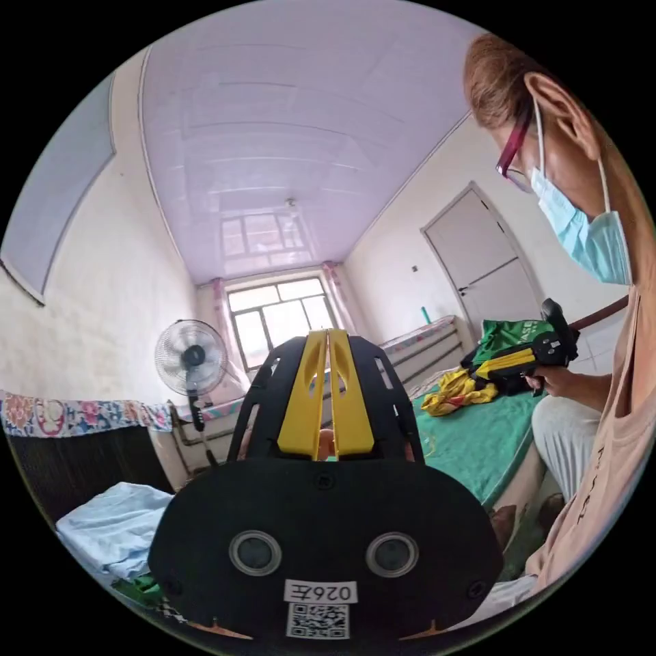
How far off is the spot at pixel x=232, y=253 from whoever took this picture? Measure in m. Leave out the unit. 3.05
Which is further into the scene, the spot at pixel x=335, y=309 or the spot at pixel x=393, y=316? spot at pixel x=335, y=309
From where this photo was taken, how far away is the spot at pixel x=352, y=251? Measure in m. Leave out the unit. 4.28
If I'm looking through this camera, how far away is the spot at pixel x=337, y=260? Measure in m. Leave out the unit. 4.58
